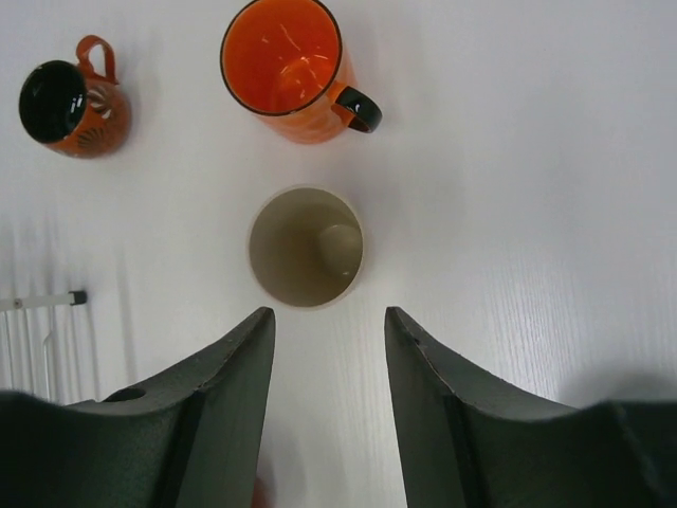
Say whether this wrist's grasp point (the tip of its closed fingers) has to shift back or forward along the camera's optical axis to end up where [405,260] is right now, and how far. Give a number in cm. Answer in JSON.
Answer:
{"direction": "forward", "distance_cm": 19.5}

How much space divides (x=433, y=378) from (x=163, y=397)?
51mm

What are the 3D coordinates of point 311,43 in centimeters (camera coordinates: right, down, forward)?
(-2.1, -16.9, 32.5)

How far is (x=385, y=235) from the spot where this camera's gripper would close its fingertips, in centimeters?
20.7

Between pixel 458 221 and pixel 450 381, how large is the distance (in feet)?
0.882

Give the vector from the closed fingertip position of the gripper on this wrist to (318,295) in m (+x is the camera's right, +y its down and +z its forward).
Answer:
(-0.010, 0.006, 0.137)

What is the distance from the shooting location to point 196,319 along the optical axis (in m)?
0.384

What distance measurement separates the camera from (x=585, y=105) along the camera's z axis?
0.317 metres

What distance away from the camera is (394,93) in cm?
34.9

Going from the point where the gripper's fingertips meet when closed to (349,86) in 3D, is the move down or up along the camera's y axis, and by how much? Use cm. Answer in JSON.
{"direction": "up", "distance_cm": 14.3}

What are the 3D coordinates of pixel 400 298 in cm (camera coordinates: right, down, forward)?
(5.1, 3.4, 34.4)

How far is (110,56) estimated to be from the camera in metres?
0.372

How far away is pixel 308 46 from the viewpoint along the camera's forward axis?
0.330 m

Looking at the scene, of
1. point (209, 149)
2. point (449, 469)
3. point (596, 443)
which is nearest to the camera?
point (596, 443)

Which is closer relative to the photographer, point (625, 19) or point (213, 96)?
point (625, 19)

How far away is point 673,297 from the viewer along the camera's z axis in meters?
0.301

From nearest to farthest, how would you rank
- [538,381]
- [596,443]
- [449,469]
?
1. [596,443]
2. [449,469]
3. [538,381]

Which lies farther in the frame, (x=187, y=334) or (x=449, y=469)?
(x=187, y=334)

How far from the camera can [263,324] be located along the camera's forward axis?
0.404 feet

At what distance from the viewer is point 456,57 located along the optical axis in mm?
338

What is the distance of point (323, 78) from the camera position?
35.8 centimetres

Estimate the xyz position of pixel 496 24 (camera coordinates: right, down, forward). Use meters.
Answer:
(0.128, -0.188, 0.332)

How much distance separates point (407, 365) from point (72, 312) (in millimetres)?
423

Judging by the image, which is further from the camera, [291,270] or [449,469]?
[291,270]

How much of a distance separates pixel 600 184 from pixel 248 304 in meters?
0.303

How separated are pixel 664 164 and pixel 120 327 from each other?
0.485 metres

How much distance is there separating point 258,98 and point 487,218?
20.4 centimetres
